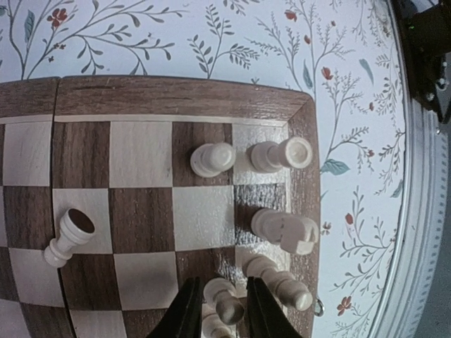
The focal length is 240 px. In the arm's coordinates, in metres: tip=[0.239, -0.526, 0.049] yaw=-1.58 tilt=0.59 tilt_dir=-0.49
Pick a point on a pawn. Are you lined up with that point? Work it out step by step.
Pawn: at (77, 229)
Going straight down, the gripper lands at: (224, 287)
Gap right in the image ~ -0.060 m
Gap up in the image ~ 0.025 m
Image right, in the arm's axes = (cos(yaw), sin(yaw)) = (cos(-1.58), sin(-1.58)) = (-0.009, -1.000)
Image up, in the arm's axes = (-sin(yaw), cos(yaw)) = (1.000, -0.009)
Move = gap right * image right + gap up * image up = -0.060 * (-0.009, -1.000) + 0.025 * (1.000, -0.009) = (0.026, 0.060) m
Goal = tip + move = (0.239, -0.526) + (0.026, 0.060) = (0.265, -0.466) m
Distance to move = sqrt(0.026**2 + 0.060**2) = 0.065 m
Lined up (within 0.02 m)? 0.065 >= 0.02, so no
